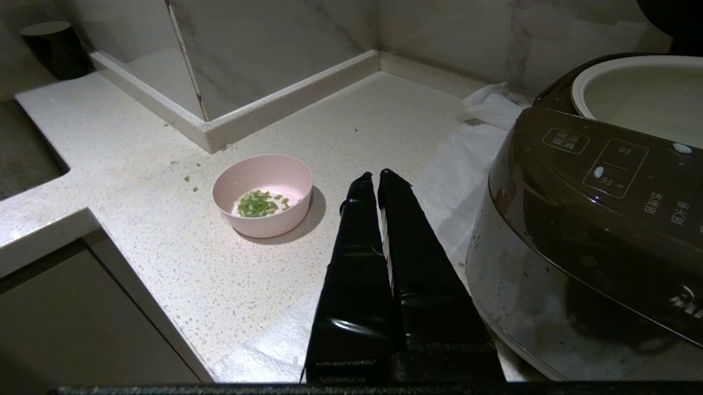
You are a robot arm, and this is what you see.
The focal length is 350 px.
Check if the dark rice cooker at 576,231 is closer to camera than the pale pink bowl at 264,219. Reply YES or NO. YES
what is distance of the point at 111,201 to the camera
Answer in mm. 470
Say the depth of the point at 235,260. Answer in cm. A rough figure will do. 39
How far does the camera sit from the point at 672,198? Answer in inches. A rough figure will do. 6
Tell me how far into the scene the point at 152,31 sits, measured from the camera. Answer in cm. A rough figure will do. 49
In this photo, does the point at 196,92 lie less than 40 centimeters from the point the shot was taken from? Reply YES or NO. NO
